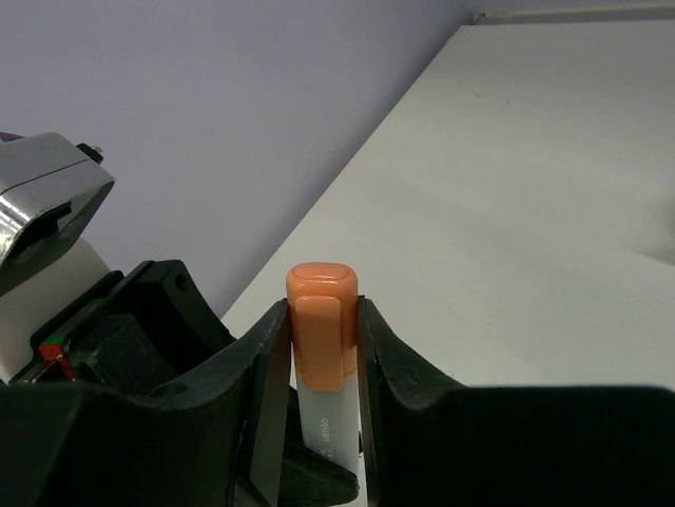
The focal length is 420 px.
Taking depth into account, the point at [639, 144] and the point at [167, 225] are 54.1 centimetres apart.
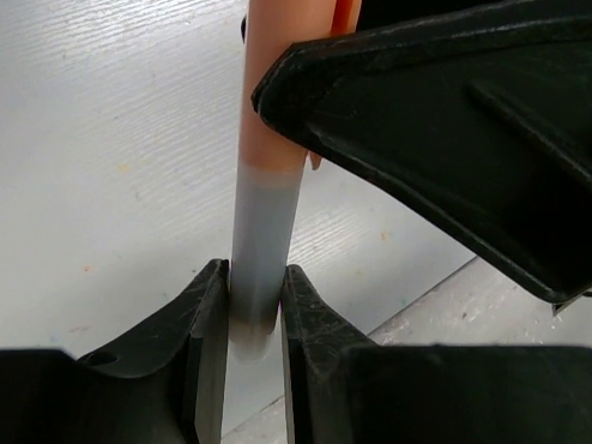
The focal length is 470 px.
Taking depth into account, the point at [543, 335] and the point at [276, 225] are 48.5 centimetres apart.
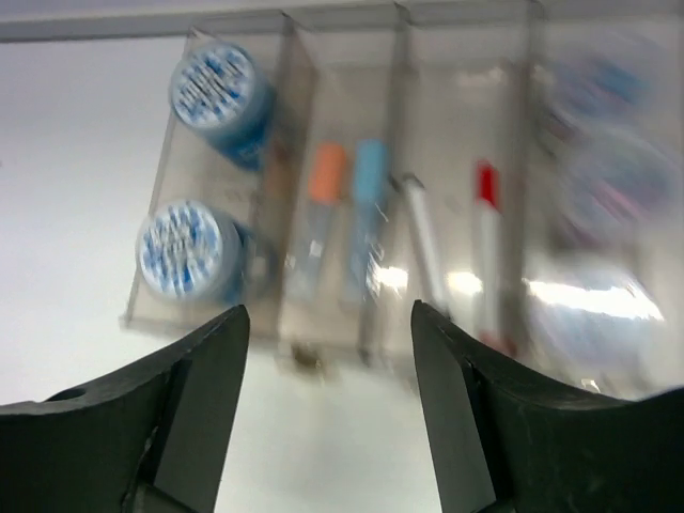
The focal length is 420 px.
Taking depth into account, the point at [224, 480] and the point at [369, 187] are 22.4 centimetres apart.
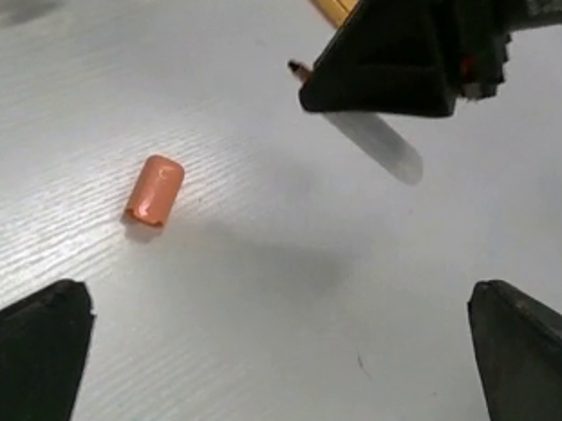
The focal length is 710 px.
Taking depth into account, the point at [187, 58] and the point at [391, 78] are 18.0 centimetres apart.
